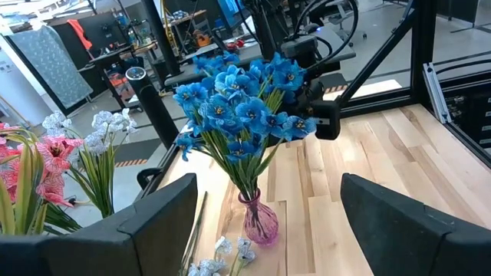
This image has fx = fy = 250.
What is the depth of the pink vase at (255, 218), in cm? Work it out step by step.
Real span ≈ 5.6 cm
Edges: (244, 222), (275, 213)
Span in the image = √((275 − 244)² + (222 − 213)²) = 32 px
Depth = focal length × real span / span in the image = 250 × 5.6 / 32 = 43.8 cm
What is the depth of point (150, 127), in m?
3.359
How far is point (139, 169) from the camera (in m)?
2.520
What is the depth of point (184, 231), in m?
0.090
